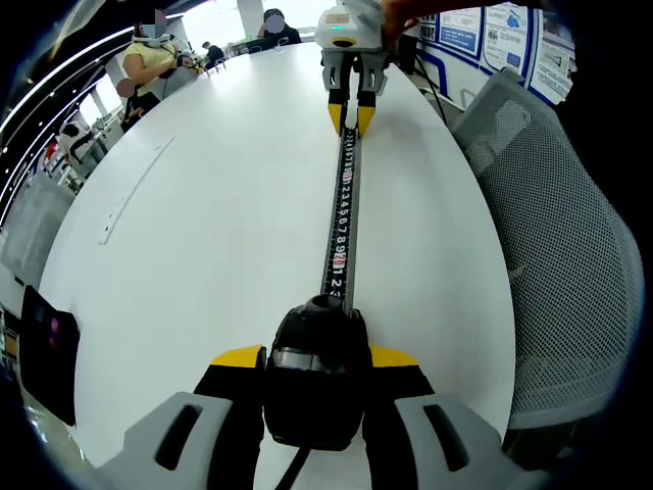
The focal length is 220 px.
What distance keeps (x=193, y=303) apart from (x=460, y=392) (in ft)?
0.867

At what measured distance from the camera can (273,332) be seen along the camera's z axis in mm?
170

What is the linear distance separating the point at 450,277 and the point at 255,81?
2.460 feet

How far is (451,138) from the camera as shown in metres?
0.274

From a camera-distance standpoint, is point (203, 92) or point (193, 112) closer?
point (193, 112)

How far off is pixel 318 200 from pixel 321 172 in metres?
0.047

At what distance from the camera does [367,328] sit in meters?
0.165

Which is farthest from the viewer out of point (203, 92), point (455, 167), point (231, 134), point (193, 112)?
point (203, 92)

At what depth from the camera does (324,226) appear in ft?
0.702

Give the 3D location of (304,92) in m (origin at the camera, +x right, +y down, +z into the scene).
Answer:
(-0.038, -0.361, 0.405)

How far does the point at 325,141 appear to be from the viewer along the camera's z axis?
0.286 meters

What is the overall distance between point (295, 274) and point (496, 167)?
302mm

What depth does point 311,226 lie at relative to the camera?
0.215 m

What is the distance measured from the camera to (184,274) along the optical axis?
0.201m

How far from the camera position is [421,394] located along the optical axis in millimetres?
62

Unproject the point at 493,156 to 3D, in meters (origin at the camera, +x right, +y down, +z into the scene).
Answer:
(0.248, -0.132, 0.215)

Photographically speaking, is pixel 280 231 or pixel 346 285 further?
pixel 280 231

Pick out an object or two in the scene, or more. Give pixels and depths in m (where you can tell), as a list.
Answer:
- blade (342, 214): 0.209 m
- grey mesh chair (556, 226)
- case (317, 373): 0.076 m
